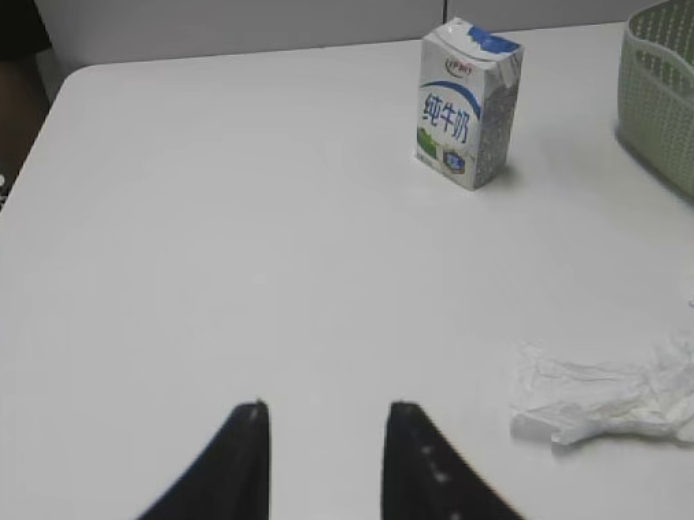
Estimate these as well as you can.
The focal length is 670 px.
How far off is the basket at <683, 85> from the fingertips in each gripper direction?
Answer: 0.245 m right; 0.032 m up; 0.375 m forward
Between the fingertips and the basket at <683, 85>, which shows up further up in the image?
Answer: the basket at <683, 85>
